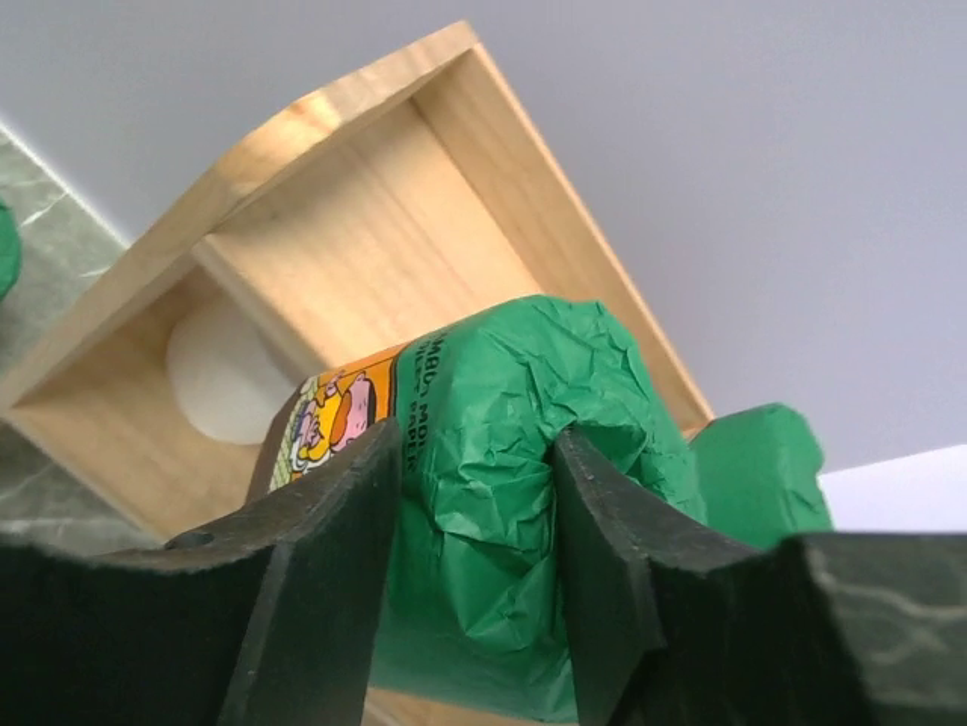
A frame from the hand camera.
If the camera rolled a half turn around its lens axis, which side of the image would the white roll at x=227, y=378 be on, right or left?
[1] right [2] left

1

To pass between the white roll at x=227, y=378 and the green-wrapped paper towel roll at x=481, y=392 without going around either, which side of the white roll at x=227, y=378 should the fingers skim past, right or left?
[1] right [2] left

1

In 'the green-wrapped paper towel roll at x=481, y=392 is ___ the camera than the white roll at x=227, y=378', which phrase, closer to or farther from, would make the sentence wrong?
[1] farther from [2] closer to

1

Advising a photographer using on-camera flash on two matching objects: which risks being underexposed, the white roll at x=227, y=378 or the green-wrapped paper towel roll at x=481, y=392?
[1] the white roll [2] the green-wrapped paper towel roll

1

